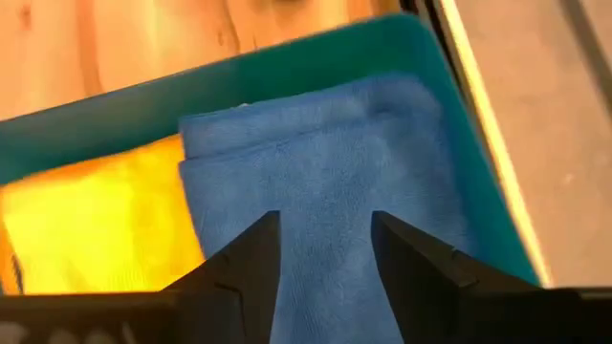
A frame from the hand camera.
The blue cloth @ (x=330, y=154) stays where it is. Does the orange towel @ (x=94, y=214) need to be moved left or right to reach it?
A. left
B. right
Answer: B
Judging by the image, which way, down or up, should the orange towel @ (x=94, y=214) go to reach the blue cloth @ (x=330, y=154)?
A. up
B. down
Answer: A
